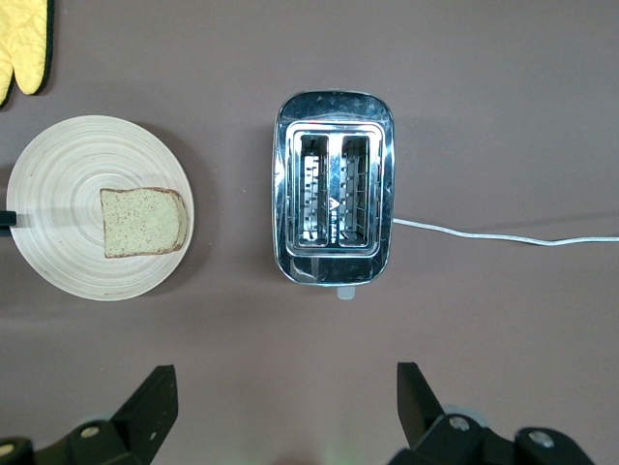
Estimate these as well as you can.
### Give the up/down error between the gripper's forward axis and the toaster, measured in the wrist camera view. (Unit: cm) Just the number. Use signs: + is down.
-7.8

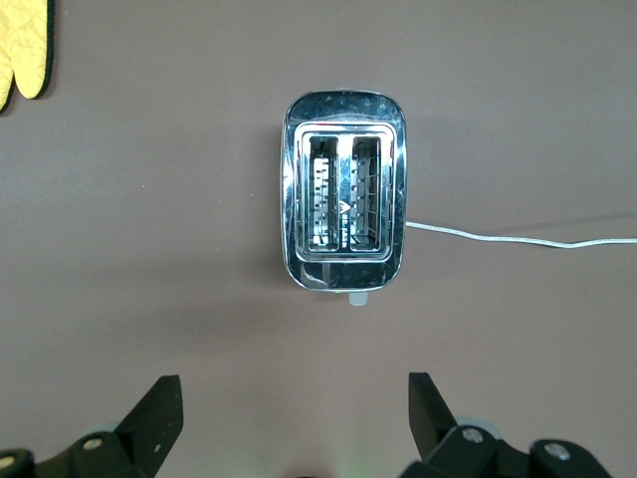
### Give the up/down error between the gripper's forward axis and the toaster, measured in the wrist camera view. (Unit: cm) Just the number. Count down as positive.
-8.7

